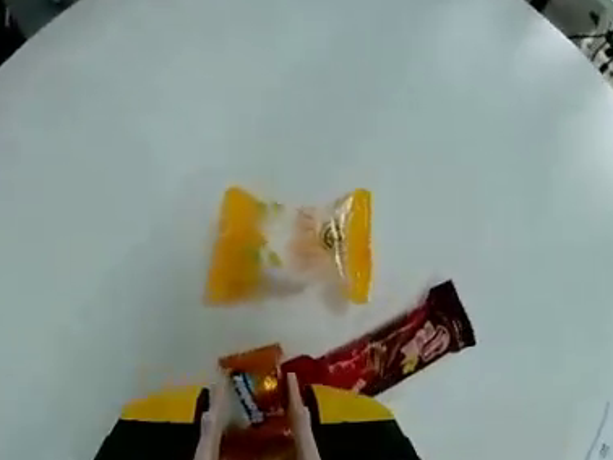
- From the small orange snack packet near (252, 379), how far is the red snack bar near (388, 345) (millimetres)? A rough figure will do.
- 62 mm
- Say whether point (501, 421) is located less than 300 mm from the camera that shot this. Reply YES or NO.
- YES
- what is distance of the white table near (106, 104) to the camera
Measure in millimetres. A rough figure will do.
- 169 mm
